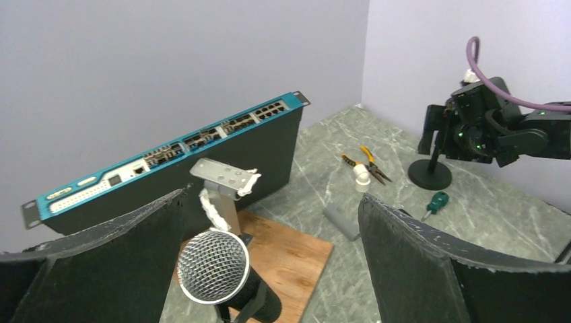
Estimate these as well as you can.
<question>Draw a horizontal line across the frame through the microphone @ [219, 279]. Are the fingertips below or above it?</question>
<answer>Above.</answer>
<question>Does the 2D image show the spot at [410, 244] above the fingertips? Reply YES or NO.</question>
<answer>NO.</answer>
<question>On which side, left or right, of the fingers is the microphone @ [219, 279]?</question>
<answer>left</answer>
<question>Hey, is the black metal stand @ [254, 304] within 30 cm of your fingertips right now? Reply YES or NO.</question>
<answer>YES.</answer>
